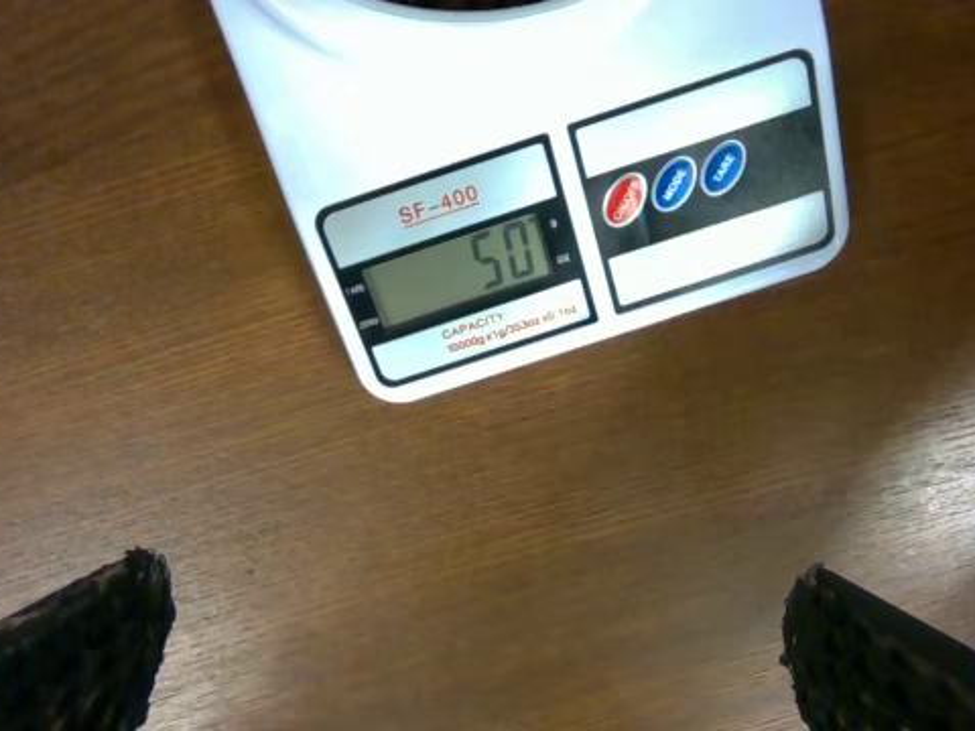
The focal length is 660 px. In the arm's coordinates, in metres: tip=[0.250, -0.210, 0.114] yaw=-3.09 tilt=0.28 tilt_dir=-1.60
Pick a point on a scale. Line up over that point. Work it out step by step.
Scale: pixel (559, 169)
Where the gripper would land: (479, 401)
Offset right in the image ≈ 0.022 m
Offset up in the image ≈ 0.071 m
Image right, in the arm's axes = (cos(yaw), sin(yaw)) = (cos(-3.09), sin(-3.09)) = (-0.999, -0.052)
Image up, in the arm's axes = (-sin(yaw), cos(yaw)) = (0.052, -0.999)
Move = offset right · image right + offset up · image up = 0.022 · (-0.999, -0.052) + 0.071 · (0.052, -0.999) = (-0.018, -0.072) m
Target = tip + move = (0.250, -0.210) + (-0.018, -0.072) = (0.232, -0.282) m
Length of the move = √((-0.018)² + (-0.072)²) = 0.074 m
Lined up before the move (within 0.02 m)? 0.074 ≥ 0.02, so no
